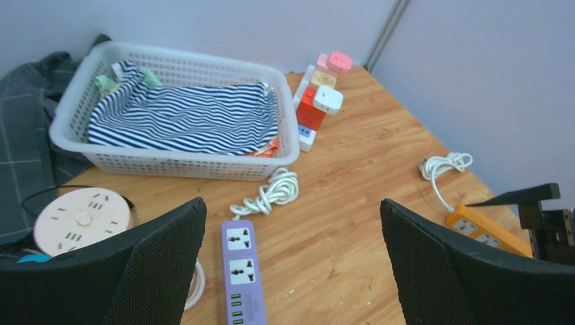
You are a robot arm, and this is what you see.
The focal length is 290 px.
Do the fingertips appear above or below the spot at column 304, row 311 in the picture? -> above
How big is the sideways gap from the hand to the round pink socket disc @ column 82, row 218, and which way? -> 26.6 cm left
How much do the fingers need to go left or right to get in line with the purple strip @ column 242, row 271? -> 7.1 cm left
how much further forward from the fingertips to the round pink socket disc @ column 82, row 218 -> 9.7 cm
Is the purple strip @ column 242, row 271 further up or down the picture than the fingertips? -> down
